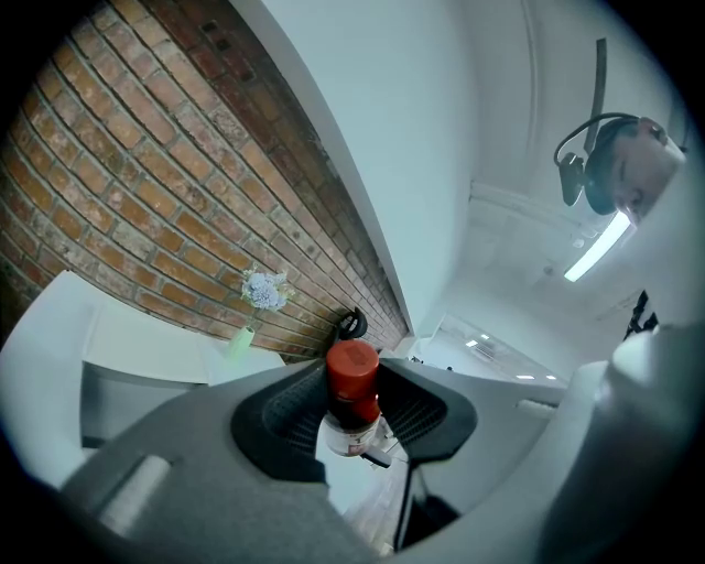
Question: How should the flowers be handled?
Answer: Gently, without crushing the blooms.

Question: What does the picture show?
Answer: A fisheye view of a gripper's black jaws around a red-capped container, with a brick wall, flowers and a person wearing a headset in a white room.

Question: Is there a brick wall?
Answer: Yes, there is a brick wall on the left.

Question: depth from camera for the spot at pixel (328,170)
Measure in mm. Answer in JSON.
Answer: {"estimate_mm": 494}

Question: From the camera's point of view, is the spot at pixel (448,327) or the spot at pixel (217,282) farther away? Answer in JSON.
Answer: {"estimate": "spot at pixel (448,327)"}

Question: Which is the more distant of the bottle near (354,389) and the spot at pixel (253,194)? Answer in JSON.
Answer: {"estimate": "spot at pixel (253,194)"}

